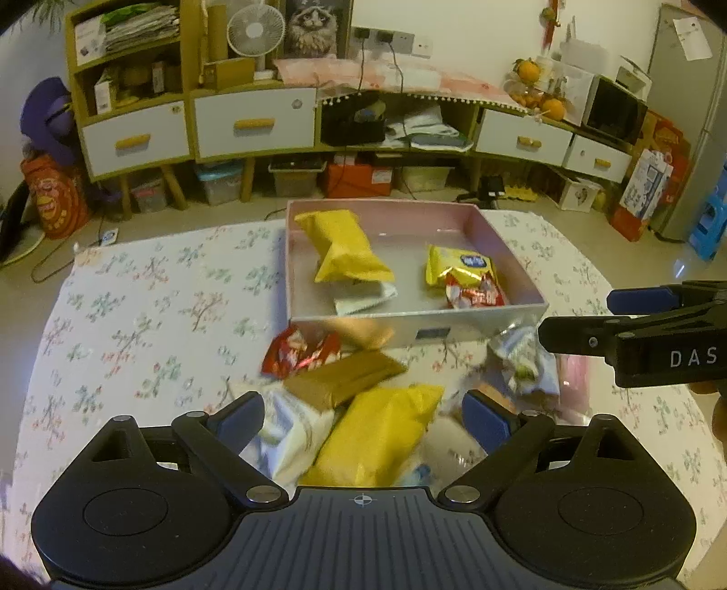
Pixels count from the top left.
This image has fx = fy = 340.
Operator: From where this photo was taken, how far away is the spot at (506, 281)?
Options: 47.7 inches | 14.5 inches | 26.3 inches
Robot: 14.5 inches
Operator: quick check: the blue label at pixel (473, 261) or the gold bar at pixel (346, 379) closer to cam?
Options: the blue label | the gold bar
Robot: the gold bar
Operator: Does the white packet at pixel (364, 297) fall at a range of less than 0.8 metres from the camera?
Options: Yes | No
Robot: Yes
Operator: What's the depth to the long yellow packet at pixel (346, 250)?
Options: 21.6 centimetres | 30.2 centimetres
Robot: 30.2 centimetres
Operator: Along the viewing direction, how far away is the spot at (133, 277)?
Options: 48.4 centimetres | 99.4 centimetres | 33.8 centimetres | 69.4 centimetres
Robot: 33.8 centimetres
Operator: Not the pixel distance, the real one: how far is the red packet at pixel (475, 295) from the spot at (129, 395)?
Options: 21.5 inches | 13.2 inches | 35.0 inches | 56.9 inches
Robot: 13.2 inches
